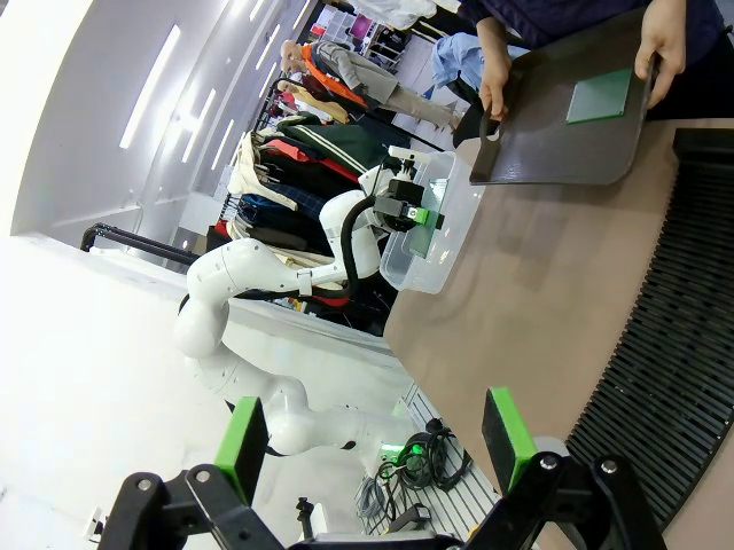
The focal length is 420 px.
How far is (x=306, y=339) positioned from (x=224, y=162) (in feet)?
18.823

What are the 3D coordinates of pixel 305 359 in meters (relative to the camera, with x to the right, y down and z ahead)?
(-0.318, 0.384, 2.072)

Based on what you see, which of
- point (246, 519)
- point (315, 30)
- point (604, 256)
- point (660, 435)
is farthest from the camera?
point (315, 30)

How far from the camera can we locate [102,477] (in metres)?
1.960

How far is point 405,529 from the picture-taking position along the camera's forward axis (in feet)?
2.884

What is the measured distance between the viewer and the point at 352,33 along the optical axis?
21.240 ft

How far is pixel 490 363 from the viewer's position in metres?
0.677

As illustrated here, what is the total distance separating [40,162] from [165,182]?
3047mm

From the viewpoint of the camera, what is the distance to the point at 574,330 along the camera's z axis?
0.520 m

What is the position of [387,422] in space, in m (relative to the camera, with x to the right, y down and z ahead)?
(0.052, 0.370, 1.065)

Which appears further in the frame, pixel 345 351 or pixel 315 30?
pixel 315 30

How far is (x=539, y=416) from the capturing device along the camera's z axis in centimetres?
52.4

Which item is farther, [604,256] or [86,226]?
[86,226]

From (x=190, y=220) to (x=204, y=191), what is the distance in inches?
26.82

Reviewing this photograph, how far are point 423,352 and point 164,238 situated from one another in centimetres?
544.4

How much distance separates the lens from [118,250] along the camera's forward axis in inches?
84.40

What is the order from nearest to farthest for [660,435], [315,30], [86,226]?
[660,435], [86,226], [315,30]

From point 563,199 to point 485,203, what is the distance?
0.847ft

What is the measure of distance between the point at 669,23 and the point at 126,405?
2494 millimetres

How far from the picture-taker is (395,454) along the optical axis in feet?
3.366

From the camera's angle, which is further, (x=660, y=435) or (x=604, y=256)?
(x=604, y=256)

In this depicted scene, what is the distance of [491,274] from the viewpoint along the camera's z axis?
76.5cm

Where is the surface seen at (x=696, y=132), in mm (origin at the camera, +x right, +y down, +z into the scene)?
(383, -177, 347)
